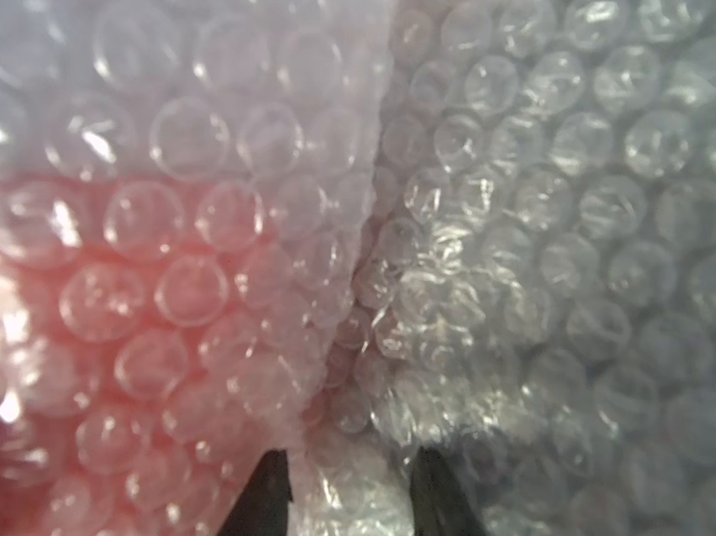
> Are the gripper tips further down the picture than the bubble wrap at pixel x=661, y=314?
Yes.
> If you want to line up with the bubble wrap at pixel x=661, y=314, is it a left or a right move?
Right, as far as I can tell.
